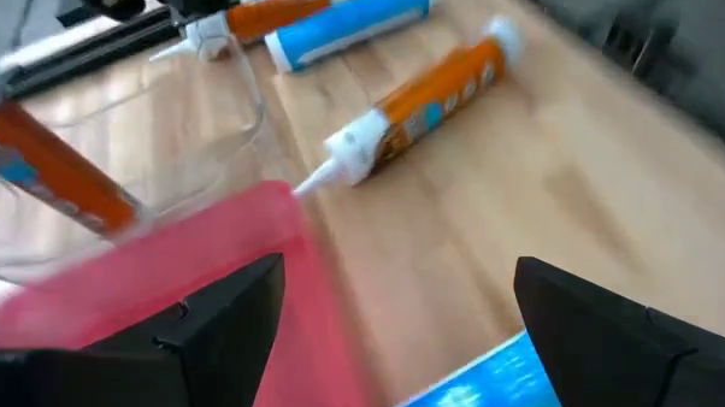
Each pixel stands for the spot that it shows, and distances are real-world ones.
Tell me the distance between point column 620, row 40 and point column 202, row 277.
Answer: ~46 cm
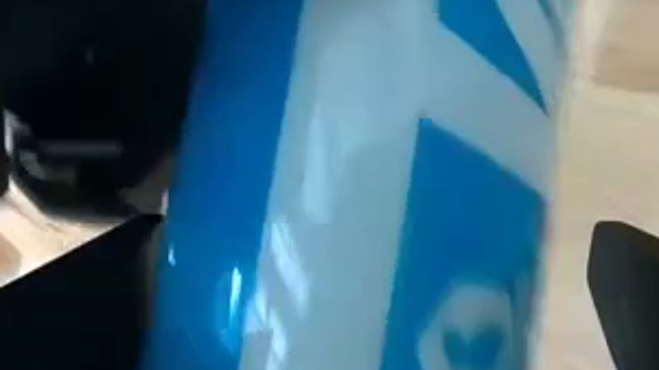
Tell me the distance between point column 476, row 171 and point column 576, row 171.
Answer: ~12 cm
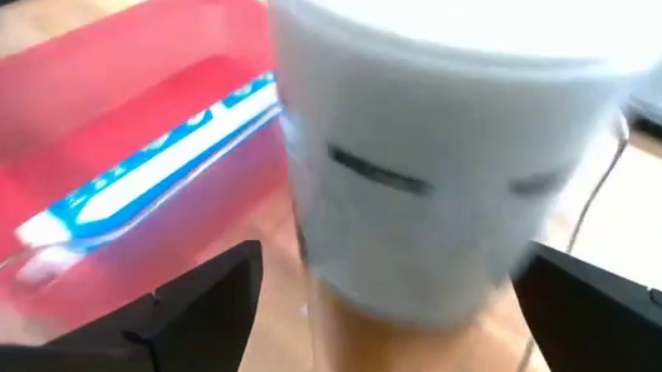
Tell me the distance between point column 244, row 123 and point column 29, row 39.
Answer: ~31 cm
